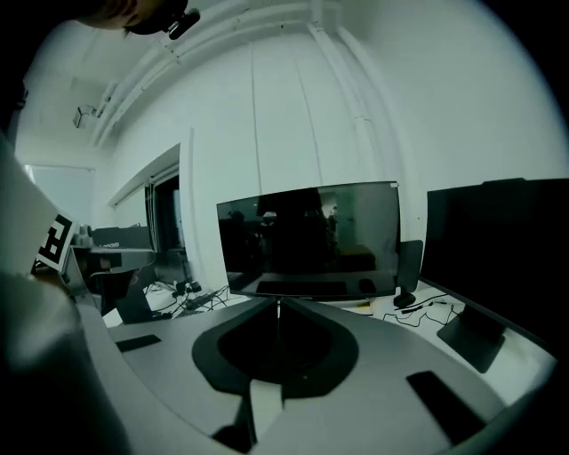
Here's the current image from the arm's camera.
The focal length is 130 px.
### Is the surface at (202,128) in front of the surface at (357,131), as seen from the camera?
No

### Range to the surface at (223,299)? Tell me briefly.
About 613 mm from the camera.

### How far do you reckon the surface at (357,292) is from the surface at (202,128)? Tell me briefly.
Somewhere around 1190 mm.

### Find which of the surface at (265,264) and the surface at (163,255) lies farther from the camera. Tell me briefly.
The surface at (163,255) lies farther out.

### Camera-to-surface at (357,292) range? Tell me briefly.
About 393 mm from the camera.

